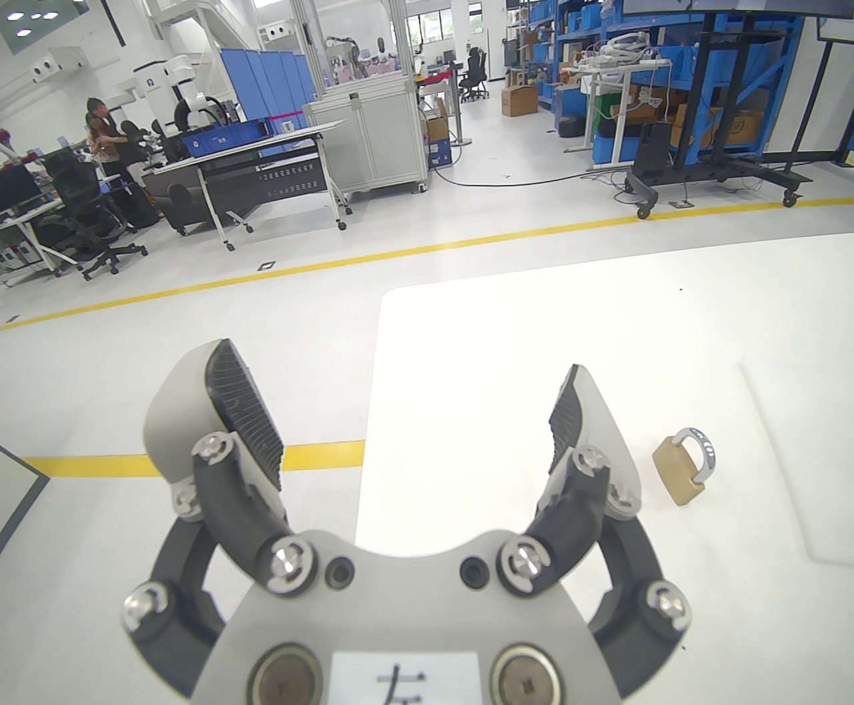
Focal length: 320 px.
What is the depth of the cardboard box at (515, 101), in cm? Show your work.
Physical span ≈ 58.5 cm
Edges: (502, 101), (538, 101)
Span in the image = 538 − 502 = 36 px
Depth = focal length × physical span / span in the image = 320 × 58.5 / 36 = 520.0 cm
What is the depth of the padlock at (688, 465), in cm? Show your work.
Physical span ≈ 4.2 cm
Edges: (673, 436), (701, 491)
Span in the image = √((701 − 673)² + (491 − 436)²) = 62 px
Depth = focal length × physical span / span in the image = 320 × 4.2 / 62 = 21.7 cm
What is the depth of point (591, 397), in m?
0.101
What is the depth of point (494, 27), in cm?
541.9
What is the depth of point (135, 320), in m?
2.211
